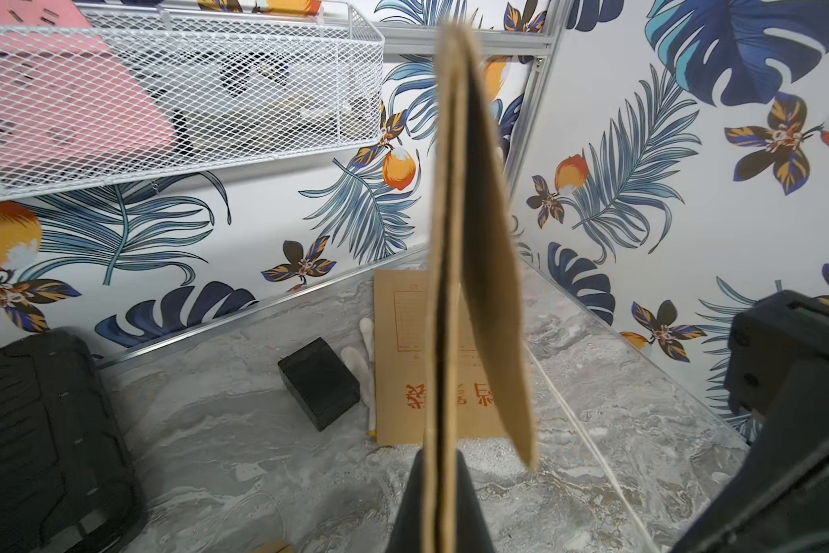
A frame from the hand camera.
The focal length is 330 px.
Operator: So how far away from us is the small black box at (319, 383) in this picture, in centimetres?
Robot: 45.9 centimetres
